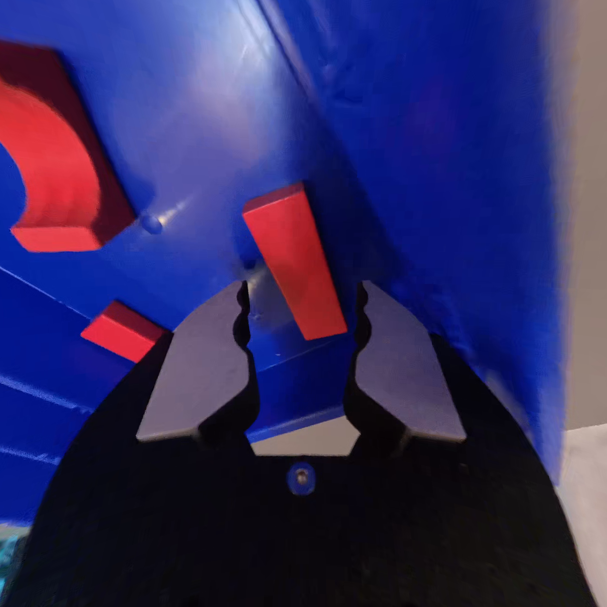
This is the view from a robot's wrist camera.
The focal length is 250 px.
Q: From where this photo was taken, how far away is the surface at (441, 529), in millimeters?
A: The surface at (441, 529) lies at roughly 43 mm from the camera.
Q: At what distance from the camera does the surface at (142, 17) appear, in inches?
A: The estimated depth of the surface at (142, 17) from the camera is 3 in.
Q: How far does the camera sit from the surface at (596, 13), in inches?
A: The distance between the lens and the surface at (596, 13) is 3 in.
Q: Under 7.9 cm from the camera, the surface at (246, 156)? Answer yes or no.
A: No.
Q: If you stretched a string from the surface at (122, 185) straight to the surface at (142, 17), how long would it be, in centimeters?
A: The direct distance between the surface at (122, 185) and the surface at (142, 17) works out to 6 cm.
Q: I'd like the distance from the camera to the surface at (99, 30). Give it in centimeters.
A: The surface at (99, 30) sits 8 cm from the camera.
